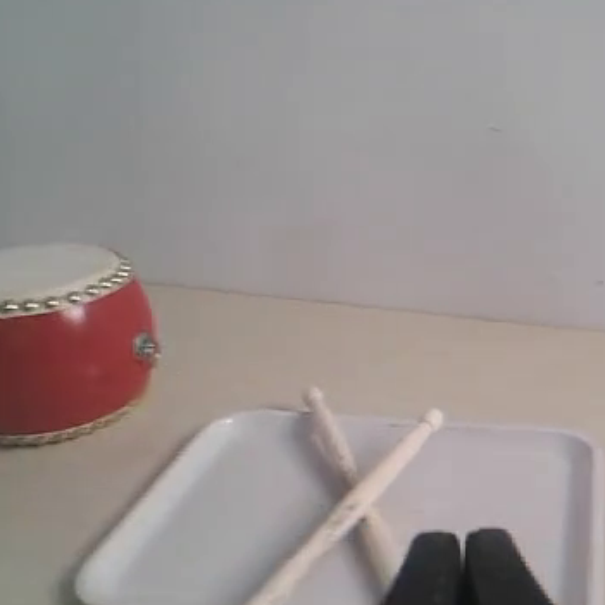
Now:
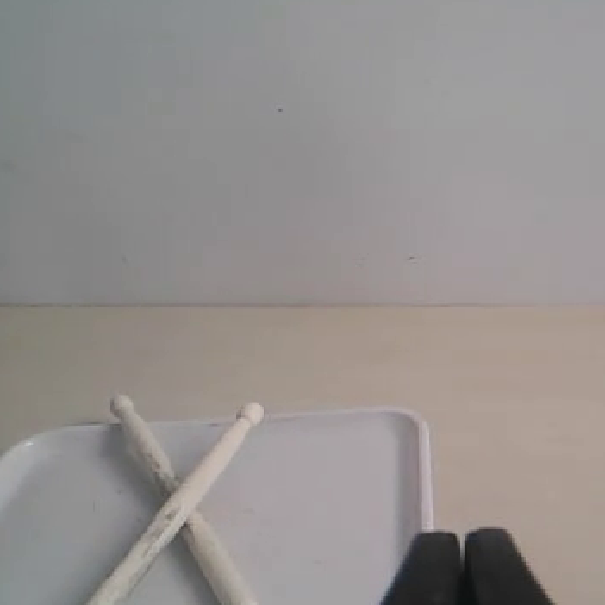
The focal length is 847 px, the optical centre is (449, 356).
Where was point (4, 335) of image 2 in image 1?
[214, 318]
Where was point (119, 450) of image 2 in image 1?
[307, 438]
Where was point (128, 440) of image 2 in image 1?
[315, 430]
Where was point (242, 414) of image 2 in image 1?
[424, 419]
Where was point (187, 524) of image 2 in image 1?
[364, 517]
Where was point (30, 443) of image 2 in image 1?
[229, 421]
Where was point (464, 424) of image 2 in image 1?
out of view
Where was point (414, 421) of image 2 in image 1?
[589, 447]
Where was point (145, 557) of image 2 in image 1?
[325, 543]
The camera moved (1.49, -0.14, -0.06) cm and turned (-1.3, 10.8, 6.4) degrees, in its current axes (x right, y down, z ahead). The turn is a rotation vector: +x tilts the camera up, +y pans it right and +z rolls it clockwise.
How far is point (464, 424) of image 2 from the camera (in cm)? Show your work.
Match in image 1: out of view, so can't triangulate
Depth by eye: about 54.3 cm
